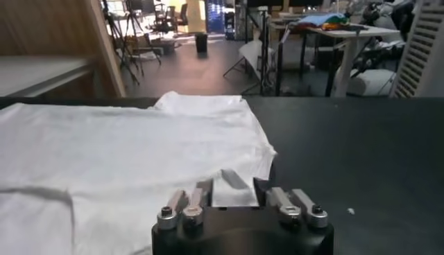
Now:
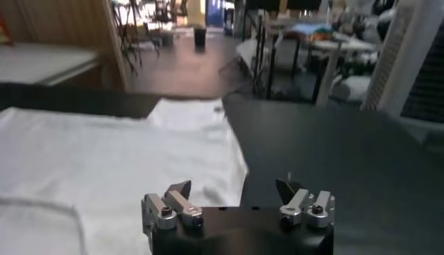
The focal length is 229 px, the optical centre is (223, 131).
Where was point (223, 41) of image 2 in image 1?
[225, 46]
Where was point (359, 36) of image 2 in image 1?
[373, 24]
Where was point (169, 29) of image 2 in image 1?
[170, 38]
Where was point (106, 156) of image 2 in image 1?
[65, 191]
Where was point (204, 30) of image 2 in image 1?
[205, 35]
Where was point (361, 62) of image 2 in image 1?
[384, 48]
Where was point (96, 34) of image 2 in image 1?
[87, 41]
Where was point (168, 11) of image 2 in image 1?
[168, 20]
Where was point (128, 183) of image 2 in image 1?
[90, 237]
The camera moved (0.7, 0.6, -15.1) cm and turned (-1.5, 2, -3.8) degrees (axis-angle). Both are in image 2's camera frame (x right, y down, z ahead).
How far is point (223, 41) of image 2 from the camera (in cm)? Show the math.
Match in image 1: (225, 46)
Lens distortion: small
With the camera's turn undone = (225, 46) rotated by (1.5, -2, 3.8) degrees = (223, 39)
Shift in y = 39 - 41 = -2 px, too small to triangulate
Depth by eye ≈ 549.1 cm
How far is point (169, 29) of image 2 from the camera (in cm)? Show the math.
Match in image 1: (170, 38)
Lens distortion: small
With the camera's turn undone = (170, 38) rotated by (1.5, -2, 3.8) degrees = (167, 26)
Shift in y = 26 - 29 = -3 px, too small to triangulate
Depth by eye ≈ 582.5 cm
